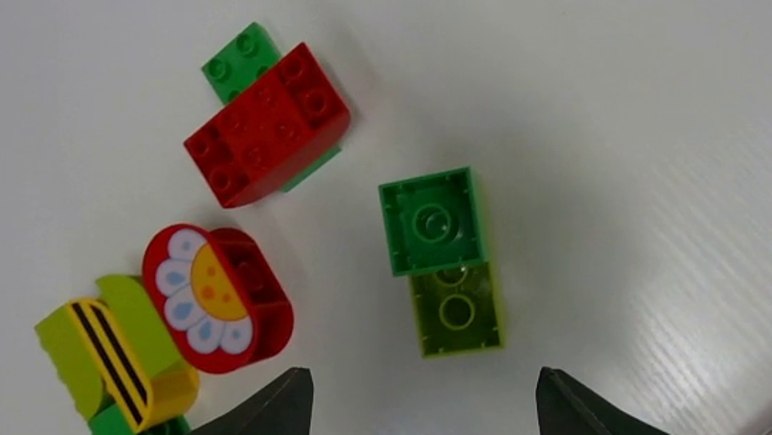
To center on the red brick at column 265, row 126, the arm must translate left.
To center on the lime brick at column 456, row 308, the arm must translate right.
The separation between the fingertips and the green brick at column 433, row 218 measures 6.5 centimeters.
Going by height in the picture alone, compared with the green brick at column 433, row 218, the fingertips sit lower.
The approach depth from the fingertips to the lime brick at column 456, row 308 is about 5.3 centimeters.
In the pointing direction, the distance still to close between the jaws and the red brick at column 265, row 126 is 10.9 centimeters.
